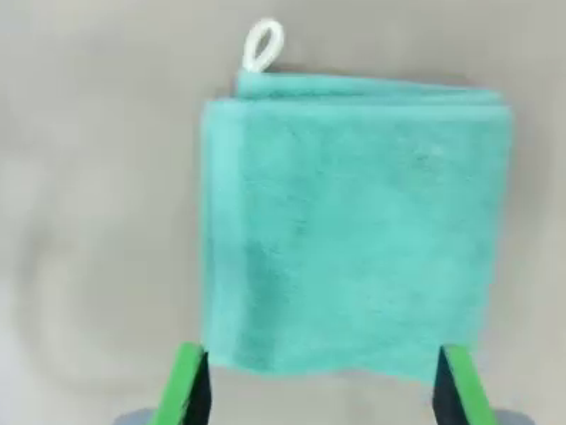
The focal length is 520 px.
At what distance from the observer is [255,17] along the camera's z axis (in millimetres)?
294

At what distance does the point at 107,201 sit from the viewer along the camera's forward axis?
0.347 metres

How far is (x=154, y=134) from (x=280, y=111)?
9.1 cm

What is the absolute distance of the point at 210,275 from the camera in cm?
32.1

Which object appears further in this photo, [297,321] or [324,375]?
[324,375]

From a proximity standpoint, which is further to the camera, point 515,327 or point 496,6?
point 515,327

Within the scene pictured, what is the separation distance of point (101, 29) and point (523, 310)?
1.100 ft

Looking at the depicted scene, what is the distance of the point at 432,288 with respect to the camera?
0.946 feet

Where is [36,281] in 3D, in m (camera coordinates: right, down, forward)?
(-0.198, 0.054, 0.380)

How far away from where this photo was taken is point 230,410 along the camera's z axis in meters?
0.378

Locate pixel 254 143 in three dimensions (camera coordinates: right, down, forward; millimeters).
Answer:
(-16, -39, 292)

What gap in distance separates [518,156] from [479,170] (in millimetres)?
40

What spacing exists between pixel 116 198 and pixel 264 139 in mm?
122

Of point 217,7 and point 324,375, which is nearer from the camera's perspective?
point 217,7

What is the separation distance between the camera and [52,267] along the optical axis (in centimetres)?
37.3

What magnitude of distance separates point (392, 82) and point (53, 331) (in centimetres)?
32.4

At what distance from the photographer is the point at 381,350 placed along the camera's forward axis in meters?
0.299

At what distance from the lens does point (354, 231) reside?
29.1 cm

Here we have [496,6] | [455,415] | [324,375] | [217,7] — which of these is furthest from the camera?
[324,375]

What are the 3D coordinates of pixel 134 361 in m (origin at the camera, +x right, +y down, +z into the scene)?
(-0.117, 0.116, 0.383)

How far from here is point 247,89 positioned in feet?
0.978

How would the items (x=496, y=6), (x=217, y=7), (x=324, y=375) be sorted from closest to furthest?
1. (x=496, y=6)
2. (x=217, y=7)
3. (x=324, y=375)

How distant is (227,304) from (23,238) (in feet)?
0.615
